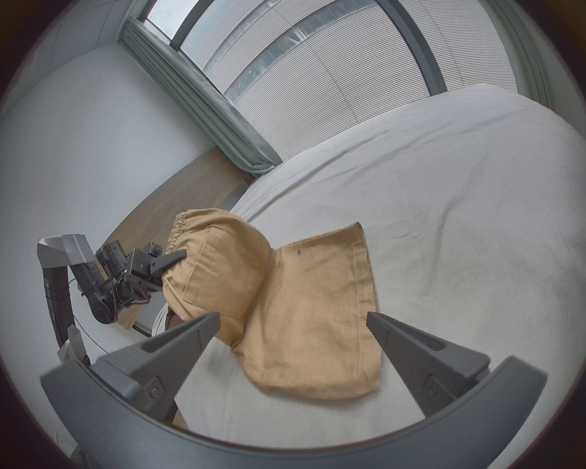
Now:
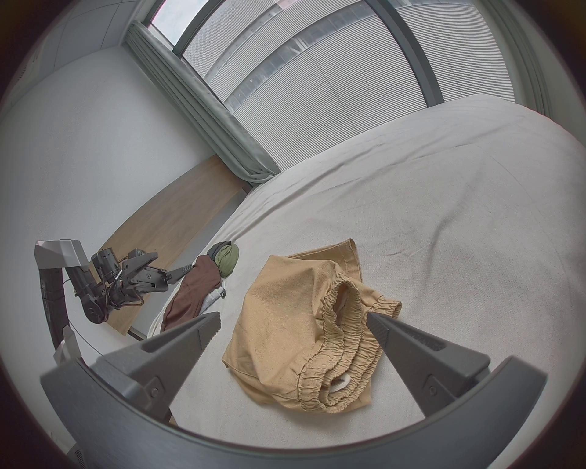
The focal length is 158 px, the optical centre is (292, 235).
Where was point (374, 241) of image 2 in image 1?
[381, 224]
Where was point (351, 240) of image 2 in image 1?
[358, 223]
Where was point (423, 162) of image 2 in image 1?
[428, 148]
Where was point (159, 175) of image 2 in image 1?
[160, 168]
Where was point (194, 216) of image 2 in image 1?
[196, 208]
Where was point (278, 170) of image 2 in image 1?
[280, 161]
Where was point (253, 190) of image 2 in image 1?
[256, 181]
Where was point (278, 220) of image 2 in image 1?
[282, 208]
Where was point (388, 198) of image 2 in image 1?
[394, 182]
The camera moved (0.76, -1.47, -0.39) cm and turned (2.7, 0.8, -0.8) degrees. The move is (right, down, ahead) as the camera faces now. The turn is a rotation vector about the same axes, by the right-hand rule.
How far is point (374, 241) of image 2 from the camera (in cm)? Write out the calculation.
Same point in image 1: (381, 224)
Lens distortion: too large to triangulate
Depth by eye ≈ 25.6 cm
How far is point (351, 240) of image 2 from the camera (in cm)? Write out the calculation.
Same point in image 1: (358, 223)
Lens distortion: small
Corrected for the turn = (358, 223) rotated by (-2.7, -0.8, 0.8) degrees = (355, 231)
Shift in y = 231 − 240 = -9 px, too small to triangulate
Depth by eye ≈ 27.1 cm
